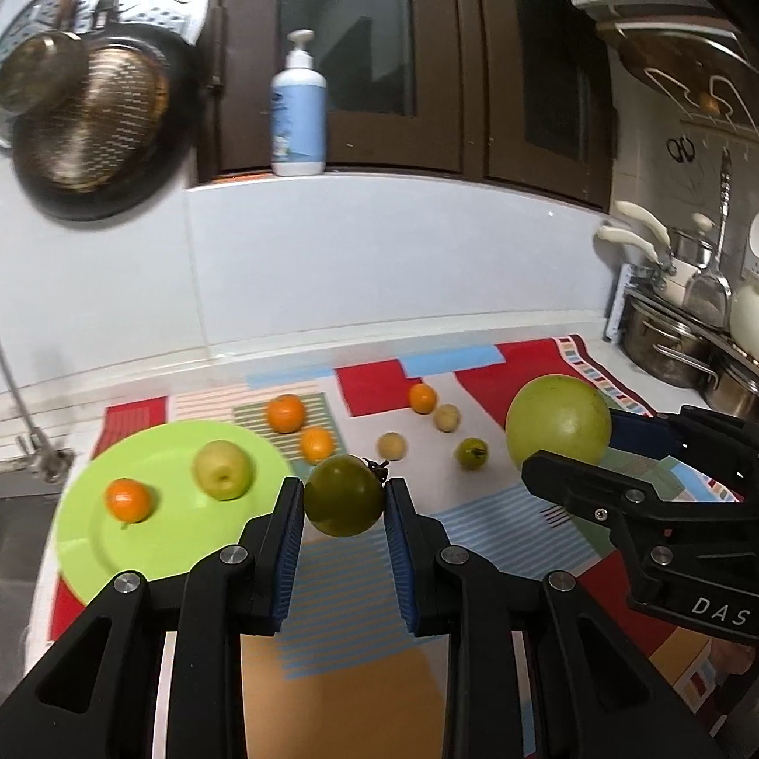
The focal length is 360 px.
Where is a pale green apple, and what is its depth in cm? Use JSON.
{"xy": [222, 467], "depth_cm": 26.5}
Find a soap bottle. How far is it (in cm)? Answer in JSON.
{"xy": [300, 90], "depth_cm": 27.5}
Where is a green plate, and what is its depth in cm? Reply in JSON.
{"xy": [190, 525], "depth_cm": 25.9}
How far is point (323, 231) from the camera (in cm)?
37.2
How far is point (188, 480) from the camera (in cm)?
29.8
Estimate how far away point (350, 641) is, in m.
0.188
